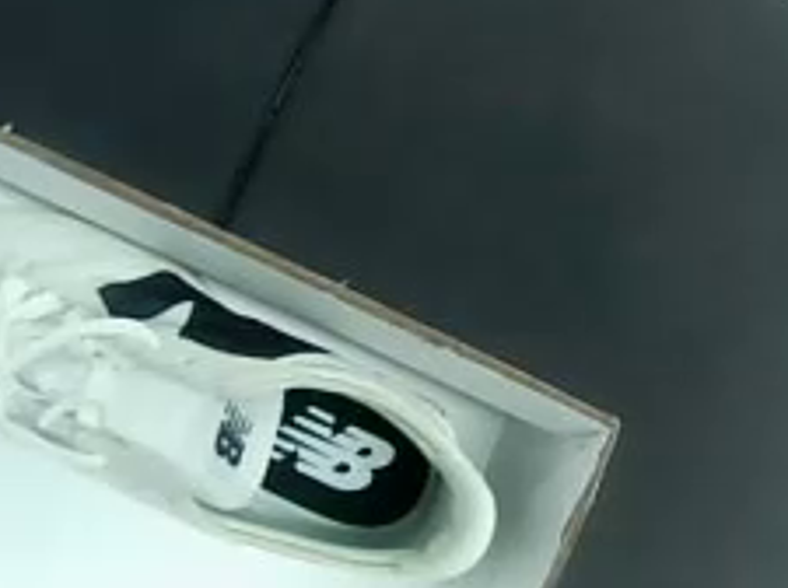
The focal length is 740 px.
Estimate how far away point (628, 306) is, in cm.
41.9
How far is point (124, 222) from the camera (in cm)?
27.4
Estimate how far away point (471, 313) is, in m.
0.393
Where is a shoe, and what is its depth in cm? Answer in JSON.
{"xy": [64, 330], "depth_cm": 25.9}
